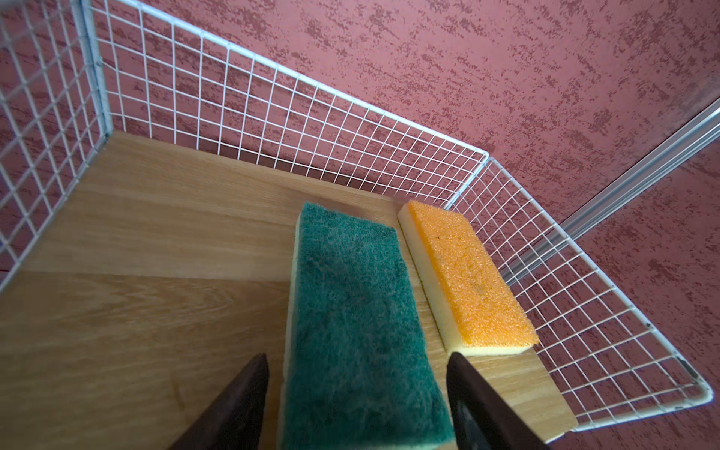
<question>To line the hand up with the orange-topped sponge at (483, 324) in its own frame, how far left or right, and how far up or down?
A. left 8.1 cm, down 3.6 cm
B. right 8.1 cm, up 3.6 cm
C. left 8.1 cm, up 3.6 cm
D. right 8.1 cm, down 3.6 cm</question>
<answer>D. right 8.1 cm, down 3.6 cm</answer>
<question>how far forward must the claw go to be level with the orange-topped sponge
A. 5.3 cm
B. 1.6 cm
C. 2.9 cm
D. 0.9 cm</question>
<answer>A. 5.3 cm</answer>
